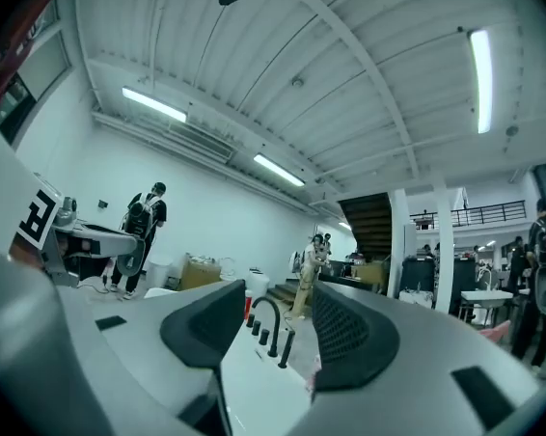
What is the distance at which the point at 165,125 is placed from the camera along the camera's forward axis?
224.1 cm

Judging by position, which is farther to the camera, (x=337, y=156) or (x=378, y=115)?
(x=337, y=156)

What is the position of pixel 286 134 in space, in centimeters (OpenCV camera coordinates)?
(21.3, -139.9, 221.4)

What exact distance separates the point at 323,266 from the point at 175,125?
392.7 centimetres

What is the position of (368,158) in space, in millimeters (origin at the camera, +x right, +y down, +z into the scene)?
(1543, -949, 1987)

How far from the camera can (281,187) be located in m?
4.185

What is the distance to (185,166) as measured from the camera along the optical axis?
2933mm

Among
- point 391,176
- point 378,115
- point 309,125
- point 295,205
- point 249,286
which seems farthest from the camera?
point 295,205

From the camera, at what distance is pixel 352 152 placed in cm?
221.9

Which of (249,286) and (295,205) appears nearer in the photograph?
(249,286)

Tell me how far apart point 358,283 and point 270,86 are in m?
3.130

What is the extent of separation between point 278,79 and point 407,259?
11.505 feet

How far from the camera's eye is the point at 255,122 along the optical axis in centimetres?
205.8

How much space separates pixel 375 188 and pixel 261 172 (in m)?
2.686

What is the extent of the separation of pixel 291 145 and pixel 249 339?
272.0 centimetres

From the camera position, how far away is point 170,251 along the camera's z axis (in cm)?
264.9

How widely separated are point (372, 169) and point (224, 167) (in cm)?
312.9

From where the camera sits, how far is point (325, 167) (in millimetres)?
2861

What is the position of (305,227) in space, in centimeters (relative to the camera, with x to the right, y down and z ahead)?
(112.1, 32.5, 498.7)

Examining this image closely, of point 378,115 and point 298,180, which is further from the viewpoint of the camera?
point 298,180

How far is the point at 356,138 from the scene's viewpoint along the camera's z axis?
188.4 centimetres

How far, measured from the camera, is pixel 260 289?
323.8cm

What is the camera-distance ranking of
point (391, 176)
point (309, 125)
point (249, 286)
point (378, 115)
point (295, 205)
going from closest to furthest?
1. point (378, 115)
2. point (309, 125)
3. point (391, 176)
4. point (249, 286)
5. point (295, 205)
